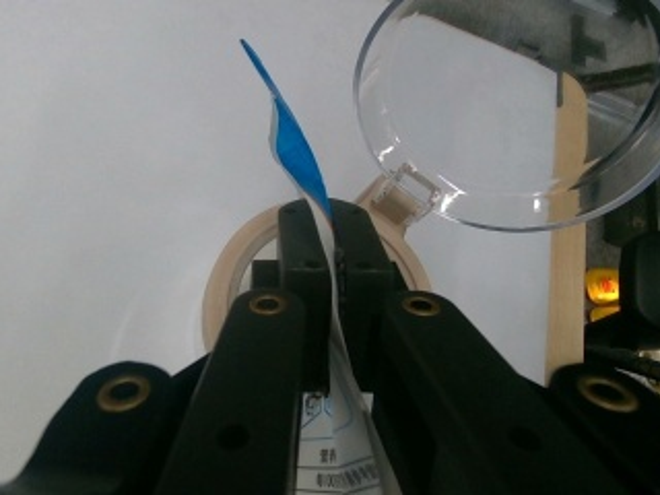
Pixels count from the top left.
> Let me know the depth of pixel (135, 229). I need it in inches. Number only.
8.8
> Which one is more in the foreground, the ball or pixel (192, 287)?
not in the image
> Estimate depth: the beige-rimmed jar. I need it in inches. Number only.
5.4
